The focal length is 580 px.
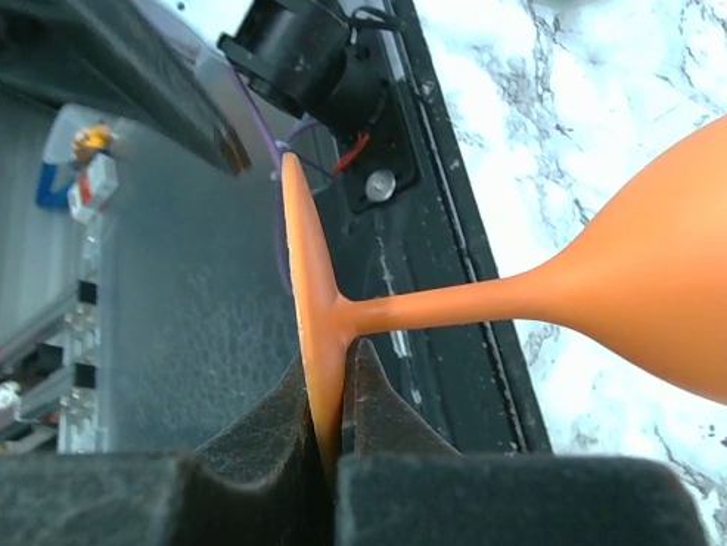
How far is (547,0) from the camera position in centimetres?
43.9

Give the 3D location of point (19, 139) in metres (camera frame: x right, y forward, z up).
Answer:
(-1.636, 2.735, 0.635)

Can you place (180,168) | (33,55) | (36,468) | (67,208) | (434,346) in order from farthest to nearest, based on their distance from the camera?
(67,208), (180,168), (434,346), (33,55), (36,468)

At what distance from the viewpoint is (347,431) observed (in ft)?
0.28

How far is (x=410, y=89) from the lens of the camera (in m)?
0.51

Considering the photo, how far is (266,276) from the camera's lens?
559mm

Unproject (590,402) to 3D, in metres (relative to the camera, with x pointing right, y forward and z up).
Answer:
(0.135, 0.342, -0.077)

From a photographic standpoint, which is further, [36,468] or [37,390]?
[37,390]

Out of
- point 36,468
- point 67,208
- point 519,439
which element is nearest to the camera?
point 36,468

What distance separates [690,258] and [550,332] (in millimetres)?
270

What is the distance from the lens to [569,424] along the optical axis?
0.35 metres

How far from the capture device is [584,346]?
353mm

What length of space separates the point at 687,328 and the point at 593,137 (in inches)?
12.10

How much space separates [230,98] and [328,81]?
11.08 inches

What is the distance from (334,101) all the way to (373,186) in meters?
0.08

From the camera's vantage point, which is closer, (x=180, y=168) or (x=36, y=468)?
(x=36, y=468)

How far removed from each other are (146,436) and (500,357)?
41.2 cm

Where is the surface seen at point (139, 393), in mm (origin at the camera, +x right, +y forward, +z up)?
(-251, 645, -135)

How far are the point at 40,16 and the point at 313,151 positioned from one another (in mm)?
455

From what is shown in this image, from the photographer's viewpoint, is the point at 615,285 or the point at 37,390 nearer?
the point at 615,285

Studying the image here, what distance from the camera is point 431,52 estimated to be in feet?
1.65

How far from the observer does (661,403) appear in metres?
0.32

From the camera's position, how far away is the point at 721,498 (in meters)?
0.29
